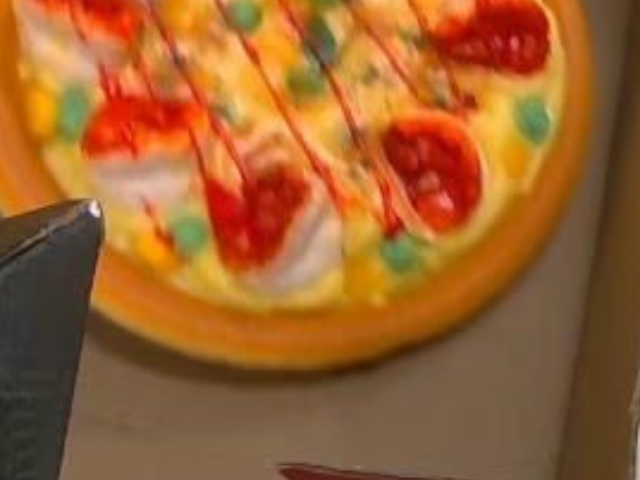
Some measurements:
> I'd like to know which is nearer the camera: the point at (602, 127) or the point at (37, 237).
The point at (37, 237)
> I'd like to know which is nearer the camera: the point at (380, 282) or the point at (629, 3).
The point at (380, 282)
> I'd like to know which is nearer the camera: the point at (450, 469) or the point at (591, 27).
The point at (450, 469)
